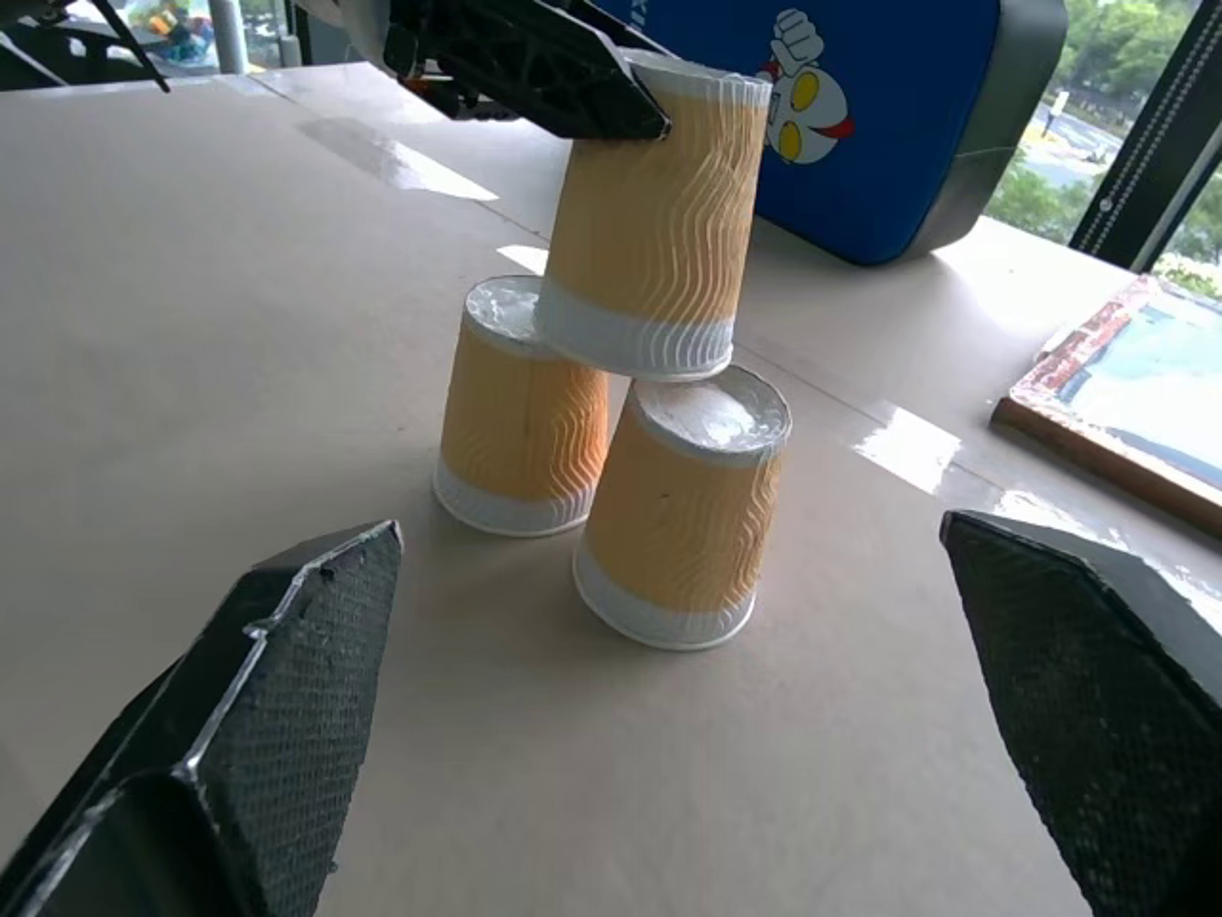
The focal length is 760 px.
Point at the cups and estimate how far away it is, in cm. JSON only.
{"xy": [648, 404], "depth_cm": 24.2}
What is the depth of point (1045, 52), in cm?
46.1
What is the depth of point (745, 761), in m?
0.24
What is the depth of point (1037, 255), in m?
0.60
